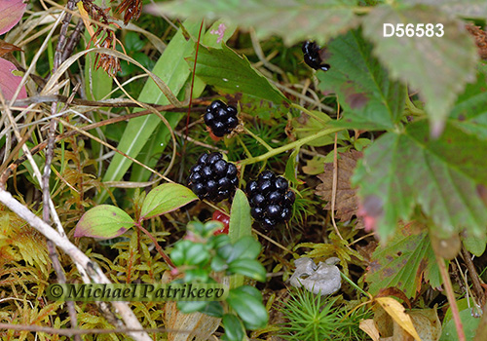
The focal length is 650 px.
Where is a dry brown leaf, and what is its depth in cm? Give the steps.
Pixel: (342, 187)
Edges: (340, 154), (342, 220)
Apparent size = √((342 - 340)² + (220 - 154)²) = 66 px
True size ≈ 2.5 cm
Depth = focal length × true size / apparent size = 650 × 2.5 / 66 = 24.6 cm
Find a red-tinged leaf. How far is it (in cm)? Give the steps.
Pixel: (103, 222)
Edges: (76, 227), (131, 218)
Apparent size = √((131 - 76)² + (227 - 218)²) = 56 px
True size ≈ 1.9 cm
Depth = focal length × true size / apparent size = 650 × 1.9 / 56 = 22.1 cm
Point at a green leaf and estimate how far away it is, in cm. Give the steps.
Pixel: (154, 94)
Edges: (101, 202), (197, 22)
Apparent size = √((197 - 101)² + (202 - 22)²) = 204 px
True size ≈ 8.4 cm
Depth = focal length × true size / apparent size = 650 × 8.4 / 204 = 26.8 cm
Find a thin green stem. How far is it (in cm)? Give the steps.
Pixel: (290, 146)
Edges: (239, 164), (343, 128)
Apparent size = √((343 - 239)² + (164 - 128)²) = 110 px
True size ≈ 4.0 cm
Depth = focal length × true size / apparent size = 650 × 4.0 / 110 = 23.6 cm
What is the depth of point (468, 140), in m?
0.181
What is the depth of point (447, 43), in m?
0.171
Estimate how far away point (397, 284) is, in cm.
22.7
